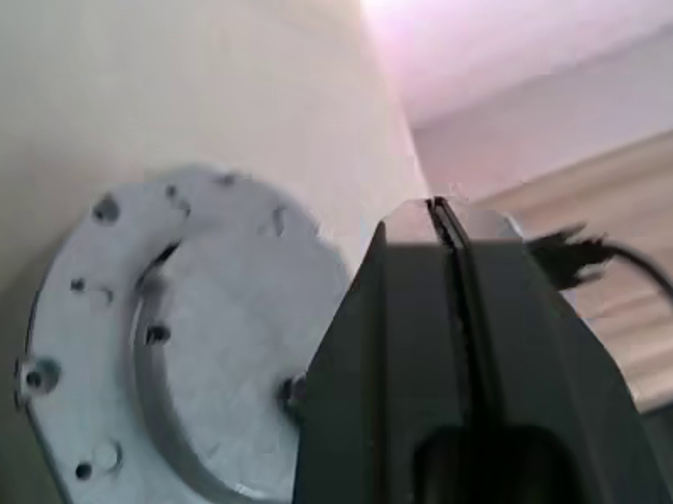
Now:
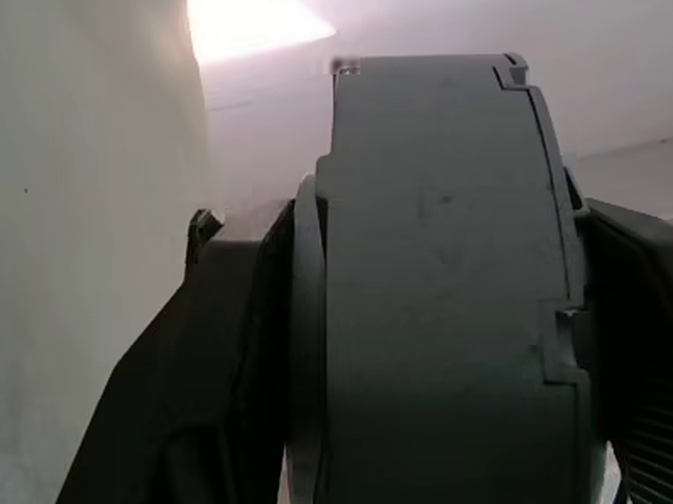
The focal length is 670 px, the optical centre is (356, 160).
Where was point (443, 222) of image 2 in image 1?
moved
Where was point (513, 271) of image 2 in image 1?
moved
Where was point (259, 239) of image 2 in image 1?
on the gripper
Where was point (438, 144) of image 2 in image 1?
moved
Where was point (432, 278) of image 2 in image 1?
moved
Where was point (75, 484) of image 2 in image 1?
on the gripper
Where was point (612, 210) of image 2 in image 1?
on the gripper
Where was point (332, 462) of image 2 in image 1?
on the gripper
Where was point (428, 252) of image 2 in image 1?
moved
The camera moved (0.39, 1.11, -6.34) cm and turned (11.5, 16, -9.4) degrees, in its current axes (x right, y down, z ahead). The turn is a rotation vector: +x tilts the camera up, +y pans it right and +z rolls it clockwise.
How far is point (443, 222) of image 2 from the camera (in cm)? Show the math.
In image 1: it moved, so can't triangulate
Estimated depth: about 8.3 cm
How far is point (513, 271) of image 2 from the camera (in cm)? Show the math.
In image 1: it moved, so can't triangulate
Estimated depth: about 7.8 cm
